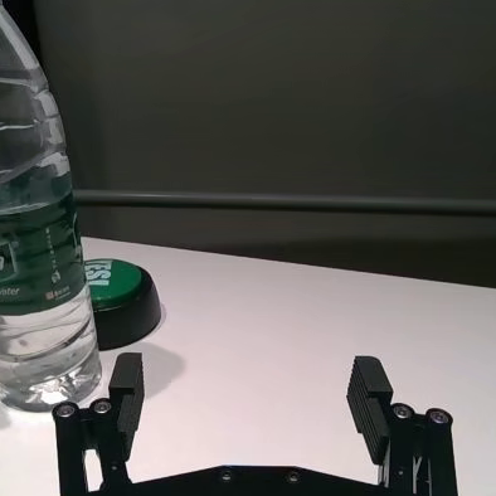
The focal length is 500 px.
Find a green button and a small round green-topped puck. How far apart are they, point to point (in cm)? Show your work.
Green button: pixel (115, 280), depth ≈ 33.9 cm
Small round green-topped puck: pixel (126, 302), depth ≈ 33.2 cm
Gap across the image ≈ 1.8 cm
Depth gap = 33.9 - 33.2 = 0.7 cm
Distance = √(gap across the image² + depth gap²) = √(1.8² + 0.7²) = 1.9 cm
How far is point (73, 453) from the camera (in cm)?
13.0
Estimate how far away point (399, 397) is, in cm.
28.9
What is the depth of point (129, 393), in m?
0.154
